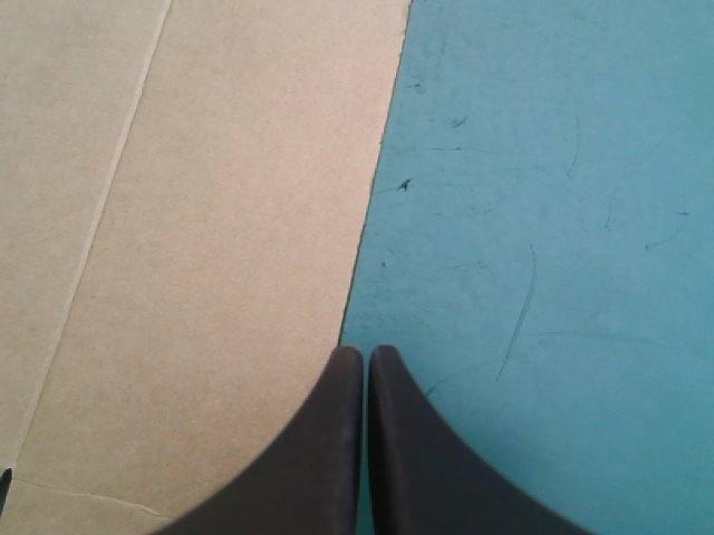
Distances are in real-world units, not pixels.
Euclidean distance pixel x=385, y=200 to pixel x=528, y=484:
11.0cm.
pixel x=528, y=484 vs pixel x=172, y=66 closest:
Pixel x=528, y=484.
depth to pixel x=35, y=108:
21.7cm.
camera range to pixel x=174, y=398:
19.2cm.
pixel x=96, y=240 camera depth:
20.6cm.
